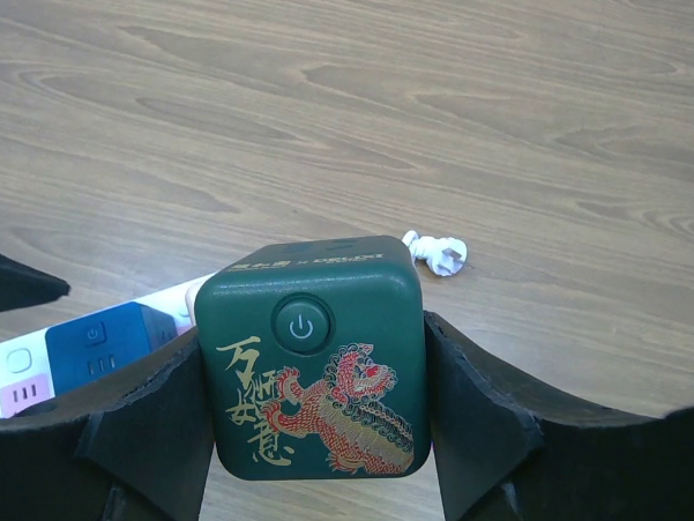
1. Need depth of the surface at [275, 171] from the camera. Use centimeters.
Estimated at 40.0 centimeters.
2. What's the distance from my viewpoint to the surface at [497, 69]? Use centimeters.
Around 43.6 centimeters.
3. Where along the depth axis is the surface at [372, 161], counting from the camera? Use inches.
Its depth is about 15.9 inches.
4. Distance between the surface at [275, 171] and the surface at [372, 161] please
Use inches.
About 3.4 inches, straight-line.
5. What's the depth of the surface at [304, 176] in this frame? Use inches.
About 15.7 inches.
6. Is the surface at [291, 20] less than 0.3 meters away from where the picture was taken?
No.
